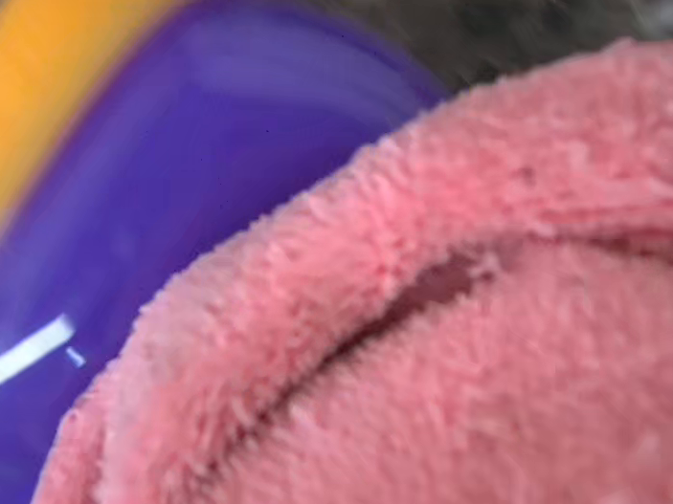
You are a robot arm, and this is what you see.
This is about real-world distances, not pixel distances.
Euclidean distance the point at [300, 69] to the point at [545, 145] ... 4.3cm
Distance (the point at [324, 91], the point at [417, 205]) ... 3.7cm
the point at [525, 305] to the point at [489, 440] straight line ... 1.3cm
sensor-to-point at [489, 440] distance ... 6.7cm
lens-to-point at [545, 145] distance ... 7.4cm
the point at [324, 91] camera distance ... 10.3cm
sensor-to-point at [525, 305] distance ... 7.0cm
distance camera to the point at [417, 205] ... 7.3cm
